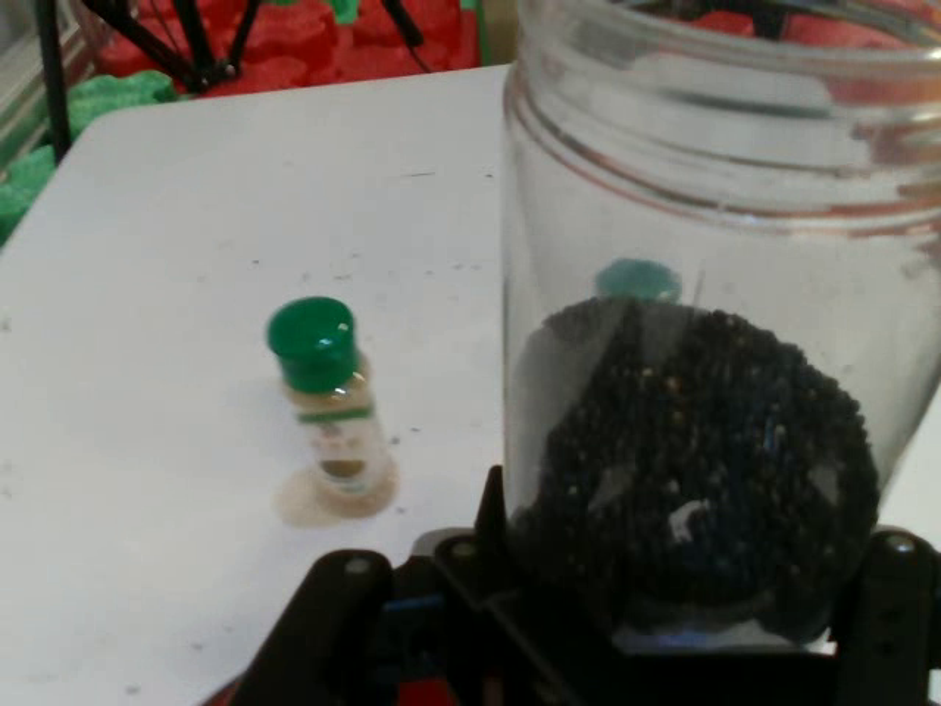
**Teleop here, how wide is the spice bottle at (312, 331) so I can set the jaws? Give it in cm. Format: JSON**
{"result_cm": 3.2}

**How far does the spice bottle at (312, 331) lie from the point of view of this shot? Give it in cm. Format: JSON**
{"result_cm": 35.3}

